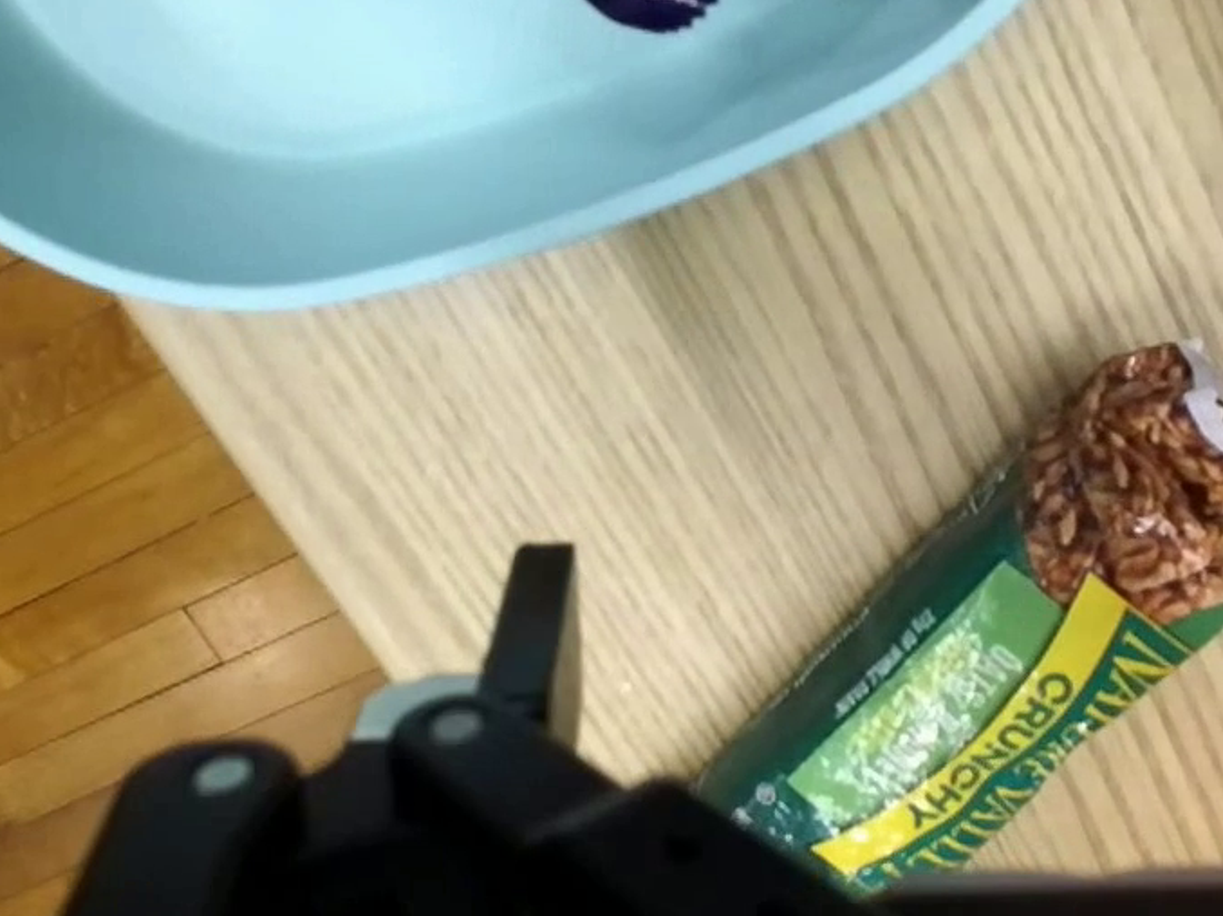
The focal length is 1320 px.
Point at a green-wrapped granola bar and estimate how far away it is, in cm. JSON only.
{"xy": [1008, 654], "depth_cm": 20.8}
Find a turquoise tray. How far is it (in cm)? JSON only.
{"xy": [241, 205], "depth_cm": 20.3}
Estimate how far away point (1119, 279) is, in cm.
21.0
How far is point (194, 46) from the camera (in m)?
0.205
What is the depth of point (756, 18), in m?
0.195
